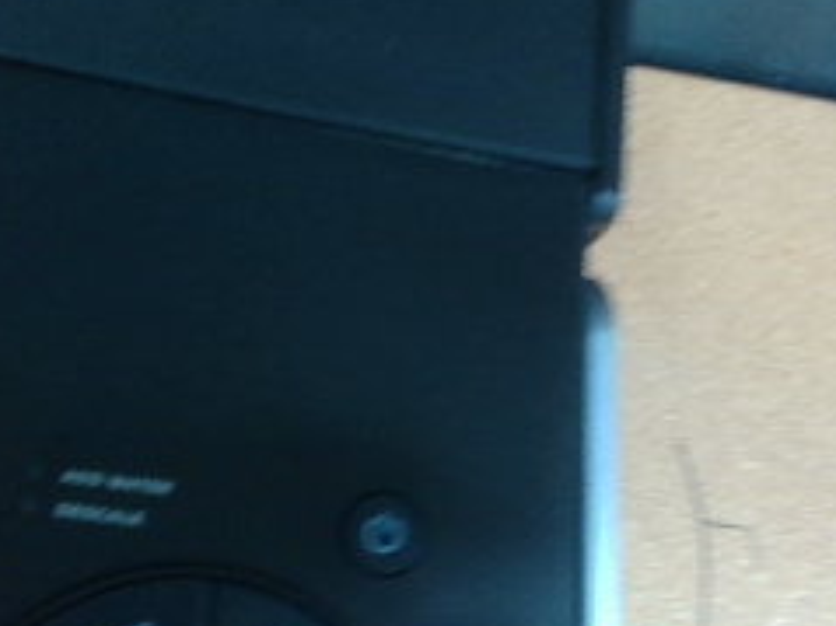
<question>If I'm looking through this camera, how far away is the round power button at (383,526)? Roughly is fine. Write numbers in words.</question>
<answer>Sixteen centimetres</answer>
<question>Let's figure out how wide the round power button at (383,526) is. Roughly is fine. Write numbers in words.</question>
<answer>One centimetre</answer>
